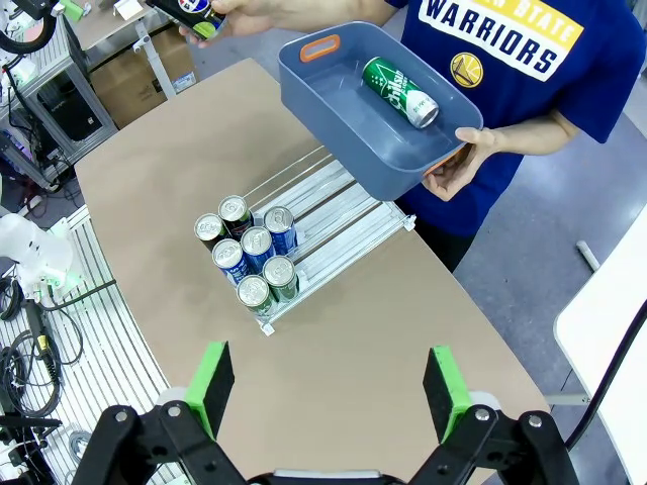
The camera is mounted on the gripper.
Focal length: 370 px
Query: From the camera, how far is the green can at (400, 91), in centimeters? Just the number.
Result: 50.4
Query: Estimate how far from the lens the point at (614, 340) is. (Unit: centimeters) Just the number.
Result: 66.8
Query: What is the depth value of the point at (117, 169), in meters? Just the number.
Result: 0.816
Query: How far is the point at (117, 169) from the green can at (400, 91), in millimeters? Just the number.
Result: 715
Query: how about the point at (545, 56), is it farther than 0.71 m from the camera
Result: no
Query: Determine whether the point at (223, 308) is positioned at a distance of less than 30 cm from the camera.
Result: no
